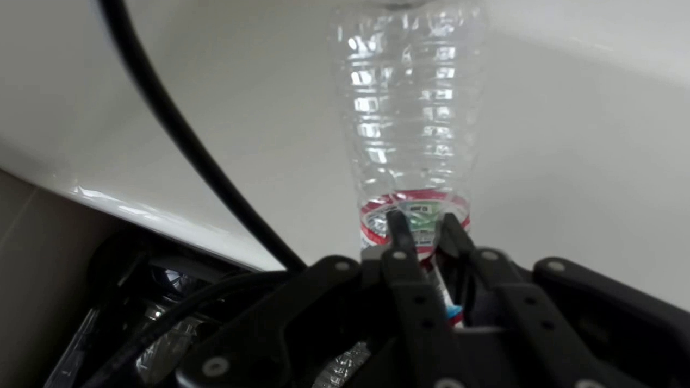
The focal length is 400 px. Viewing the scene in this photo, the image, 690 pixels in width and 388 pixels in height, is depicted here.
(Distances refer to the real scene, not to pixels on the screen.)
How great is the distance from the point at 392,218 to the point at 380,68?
8.6 cm

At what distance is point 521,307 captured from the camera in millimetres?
94

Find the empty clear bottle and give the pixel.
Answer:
(410, 118)

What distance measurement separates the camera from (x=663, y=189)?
29.4cm

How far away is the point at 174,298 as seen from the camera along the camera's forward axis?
382mm

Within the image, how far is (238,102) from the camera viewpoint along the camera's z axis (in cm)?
32.6

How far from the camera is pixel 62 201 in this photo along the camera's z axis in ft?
1.181

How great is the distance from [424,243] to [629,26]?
9.87 inches

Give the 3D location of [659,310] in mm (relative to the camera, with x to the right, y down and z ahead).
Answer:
(79, 29, 99)

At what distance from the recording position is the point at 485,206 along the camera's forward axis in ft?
0.975

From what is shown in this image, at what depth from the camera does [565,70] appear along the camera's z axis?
31.9 centimetres

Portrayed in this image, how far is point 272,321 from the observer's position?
0.095m

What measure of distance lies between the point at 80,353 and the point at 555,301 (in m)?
0.393

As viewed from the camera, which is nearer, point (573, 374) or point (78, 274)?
point (573, 374)

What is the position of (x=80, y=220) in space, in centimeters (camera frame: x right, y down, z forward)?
(-25.4, 2.6, 38.4)

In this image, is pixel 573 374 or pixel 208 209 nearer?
pixel 573 374

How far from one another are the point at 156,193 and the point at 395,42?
0.633 ft

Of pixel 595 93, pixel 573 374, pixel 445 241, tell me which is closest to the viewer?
pixel 573 374

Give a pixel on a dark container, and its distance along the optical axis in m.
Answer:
(155, 302), 0.382 m
